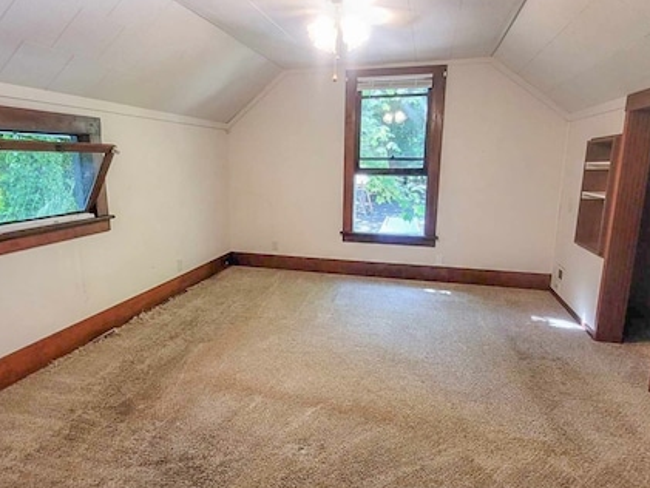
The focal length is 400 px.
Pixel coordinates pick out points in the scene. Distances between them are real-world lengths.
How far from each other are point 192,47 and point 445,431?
3166 mm

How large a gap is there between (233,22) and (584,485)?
3444 mm

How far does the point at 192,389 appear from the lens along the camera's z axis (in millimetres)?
2435

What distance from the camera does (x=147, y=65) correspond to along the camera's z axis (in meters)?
2.94

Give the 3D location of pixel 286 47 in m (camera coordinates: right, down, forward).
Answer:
(-0.36, -1.81, 3.60)

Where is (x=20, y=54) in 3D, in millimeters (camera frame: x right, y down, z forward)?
(-1739, -1082, 2173)

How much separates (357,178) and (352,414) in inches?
117

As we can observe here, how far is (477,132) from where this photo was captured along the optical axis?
427cm

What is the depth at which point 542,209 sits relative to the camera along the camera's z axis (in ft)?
14.1

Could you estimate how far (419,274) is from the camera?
15.4ft

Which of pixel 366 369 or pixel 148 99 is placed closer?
pixel 366 369

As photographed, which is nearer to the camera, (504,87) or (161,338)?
(161,338)

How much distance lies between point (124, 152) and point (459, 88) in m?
3.37

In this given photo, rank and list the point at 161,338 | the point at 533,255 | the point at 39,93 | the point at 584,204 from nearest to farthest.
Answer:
the point at 39,93, the point at 161,338, the point at 584,204, the point at 533,255

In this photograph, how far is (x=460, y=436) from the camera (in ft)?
6.84

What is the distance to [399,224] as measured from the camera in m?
4.70

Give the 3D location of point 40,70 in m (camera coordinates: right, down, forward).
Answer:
(-1.77, -1.08, 2.37)

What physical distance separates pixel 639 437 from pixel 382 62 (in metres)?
3.74

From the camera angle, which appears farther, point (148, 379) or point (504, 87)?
point (504, 87)

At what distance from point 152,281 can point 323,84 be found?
283 cm

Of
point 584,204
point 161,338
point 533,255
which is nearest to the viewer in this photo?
point 161,338

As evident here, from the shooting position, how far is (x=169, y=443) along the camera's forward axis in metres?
1.97

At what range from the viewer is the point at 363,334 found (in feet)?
10.7
